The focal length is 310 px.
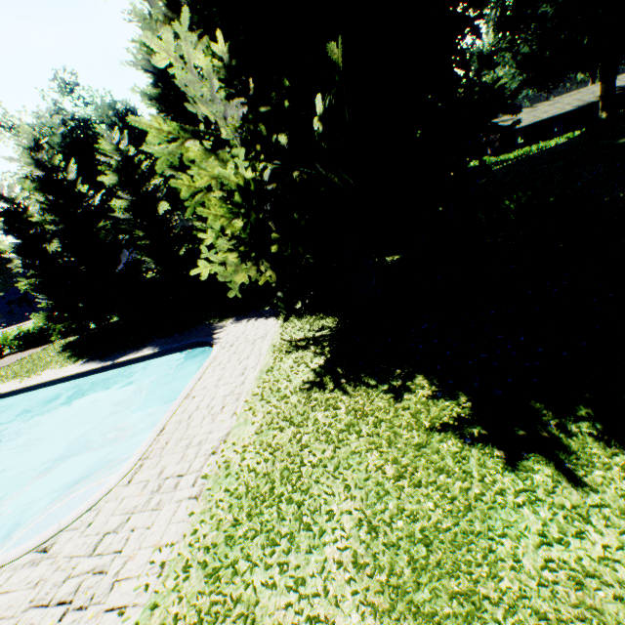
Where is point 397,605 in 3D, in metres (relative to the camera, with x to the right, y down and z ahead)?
(0.99, 3.40, 3.62)

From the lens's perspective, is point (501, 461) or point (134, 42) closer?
point (501, 461)

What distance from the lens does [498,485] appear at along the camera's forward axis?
14.7 feet

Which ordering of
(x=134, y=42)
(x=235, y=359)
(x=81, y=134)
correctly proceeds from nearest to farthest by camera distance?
1. (x=235, y=359)
2. (x=134, y=42)
3. (x=81, y=134)

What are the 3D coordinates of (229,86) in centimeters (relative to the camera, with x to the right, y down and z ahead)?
(-197, -534, 738)

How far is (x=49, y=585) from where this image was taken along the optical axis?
5.30m

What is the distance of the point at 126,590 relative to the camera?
4.80 m

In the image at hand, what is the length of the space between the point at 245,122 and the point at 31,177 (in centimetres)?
1997

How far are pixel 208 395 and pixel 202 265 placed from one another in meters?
4.06

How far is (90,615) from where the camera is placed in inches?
181

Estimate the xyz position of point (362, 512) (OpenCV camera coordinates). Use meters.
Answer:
(0.76, 3.03, 4.74)

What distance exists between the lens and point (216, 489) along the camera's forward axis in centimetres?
611

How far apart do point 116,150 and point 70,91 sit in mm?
22202

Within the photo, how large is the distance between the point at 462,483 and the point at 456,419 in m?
1.33

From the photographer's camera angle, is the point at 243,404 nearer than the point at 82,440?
Yes

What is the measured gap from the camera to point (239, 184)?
693 cm

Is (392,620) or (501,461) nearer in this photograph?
(392,620)

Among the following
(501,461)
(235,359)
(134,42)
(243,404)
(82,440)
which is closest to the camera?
(501,461)

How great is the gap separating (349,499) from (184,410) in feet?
20.2

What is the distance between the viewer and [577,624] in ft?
10.1

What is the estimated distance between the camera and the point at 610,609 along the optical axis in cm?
309

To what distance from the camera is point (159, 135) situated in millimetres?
8297

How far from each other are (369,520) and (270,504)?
1739 mm
